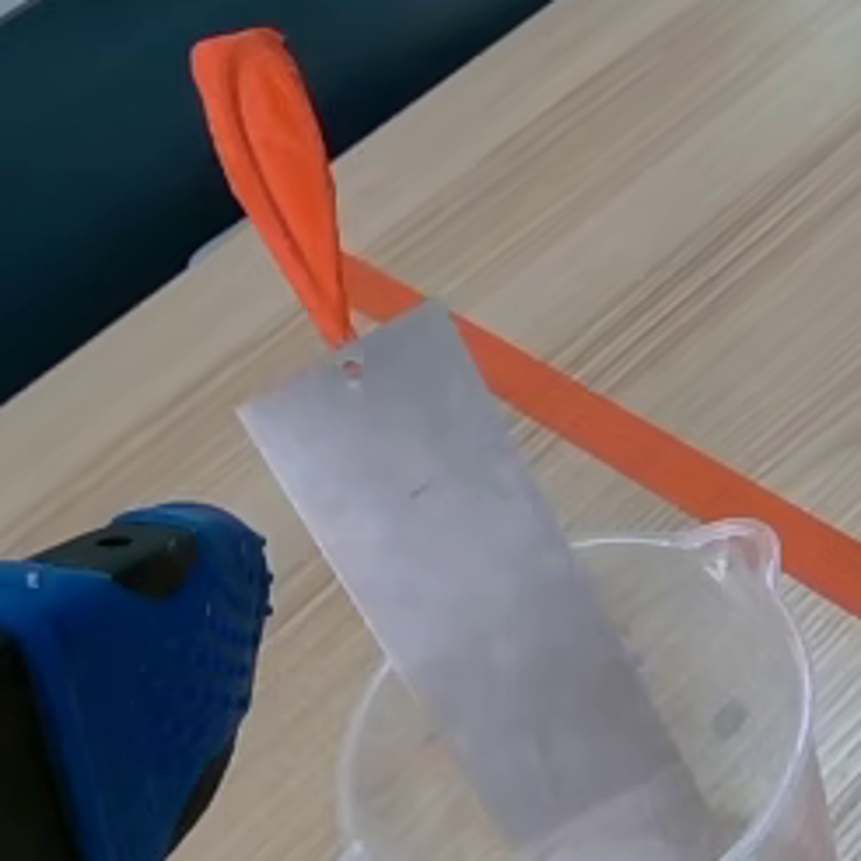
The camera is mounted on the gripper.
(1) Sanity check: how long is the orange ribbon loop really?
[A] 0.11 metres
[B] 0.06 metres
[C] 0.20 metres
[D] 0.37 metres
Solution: B
